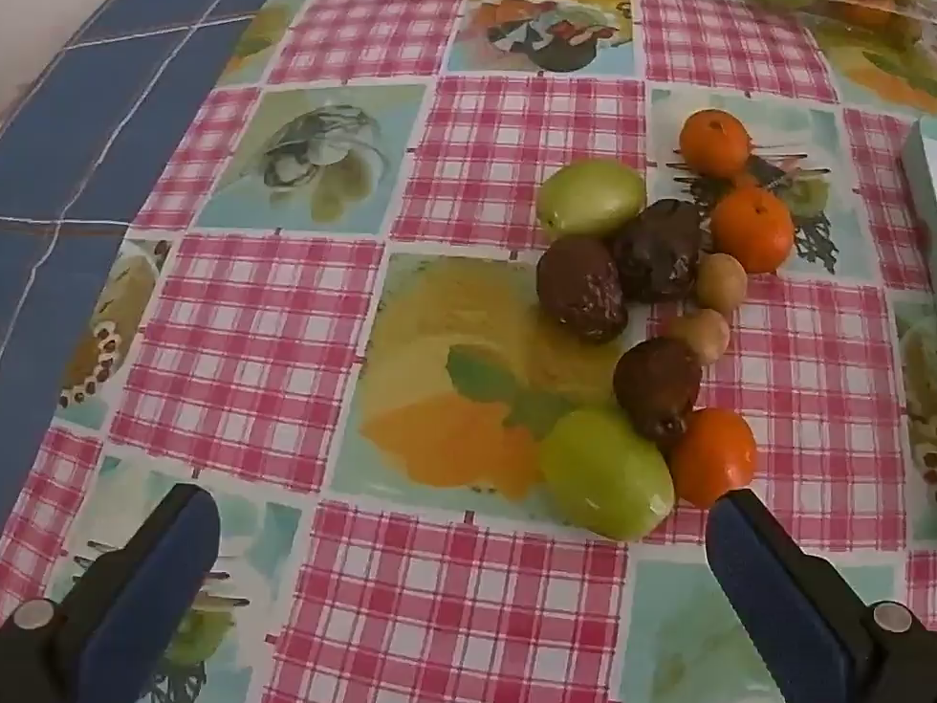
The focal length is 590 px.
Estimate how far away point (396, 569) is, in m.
0.21
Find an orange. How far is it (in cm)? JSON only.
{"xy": [710, 461], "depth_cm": 18.4}
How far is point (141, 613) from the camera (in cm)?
7.0
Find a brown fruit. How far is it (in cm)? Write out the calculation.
Location: (577, 275)
Edge pixels: (565, 237), (591, 341)
Size in pixels = sqrt((591 - 565)^2 + (341 - 237)^2) = 107 px
Actual size: about 4.3 cm
Depth = focal length * actual size / size in pixels = 590 * 4.3 / 107 = 23.7 cm
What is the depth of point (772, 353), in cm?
22.7
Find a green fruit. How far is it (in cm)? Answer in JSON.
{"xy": [609, 482], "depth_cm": 18.4}
